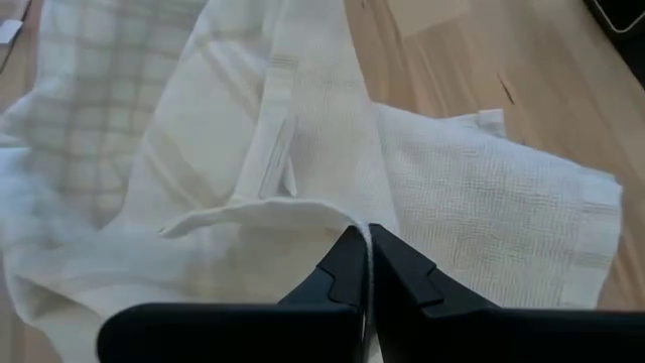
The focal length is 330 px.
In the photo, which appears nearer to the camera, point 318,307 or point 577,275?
point 318,307

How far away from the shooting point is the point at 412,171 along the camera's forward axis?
0.581 feet

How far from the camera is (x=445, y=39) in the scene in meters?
0.203

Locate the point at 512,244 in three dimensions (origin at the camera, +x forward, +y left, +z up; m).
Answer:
(0.160, -0.093, -0.029)

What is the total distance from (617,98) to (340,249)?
0.615 ft

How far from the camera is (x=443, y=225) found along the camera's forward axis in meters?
0.167

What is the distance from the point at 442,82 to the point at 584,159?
8.6cm

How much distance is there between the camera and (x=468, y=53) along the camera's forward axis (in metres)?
0.198

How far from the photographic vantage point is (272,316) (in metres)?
0.035

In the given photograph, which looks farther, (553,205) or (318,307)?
(553,205)

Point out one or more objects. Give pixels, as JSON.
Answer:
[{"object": "towel", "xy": [348, 220]}]

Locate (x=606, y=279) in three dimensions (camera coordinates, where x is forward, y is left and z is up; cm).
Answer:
(15.5, -13.5, -4.5)

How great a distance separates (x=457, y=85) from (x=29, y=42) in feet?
1.250

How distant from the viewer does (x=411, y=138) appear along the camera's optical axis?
181 mm

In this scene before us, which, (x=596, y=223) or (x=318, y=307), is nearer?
(x=318, y=307)

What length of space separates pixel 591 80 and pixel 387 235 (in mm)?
169

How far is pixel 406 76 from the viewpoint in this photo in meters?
0.204

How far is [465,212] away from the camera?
166 mm
